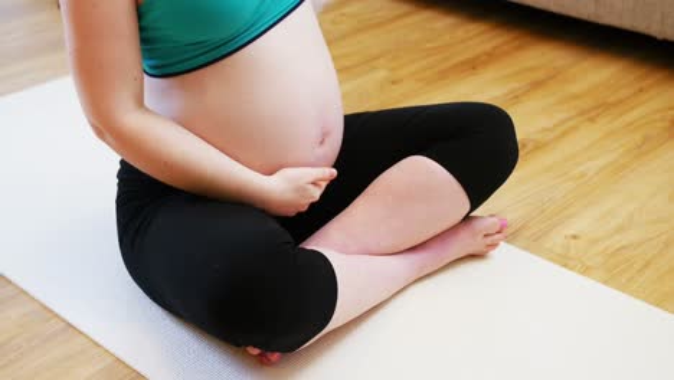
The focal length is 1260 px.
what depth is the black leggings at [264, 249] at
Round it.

Depth: 176 cm.

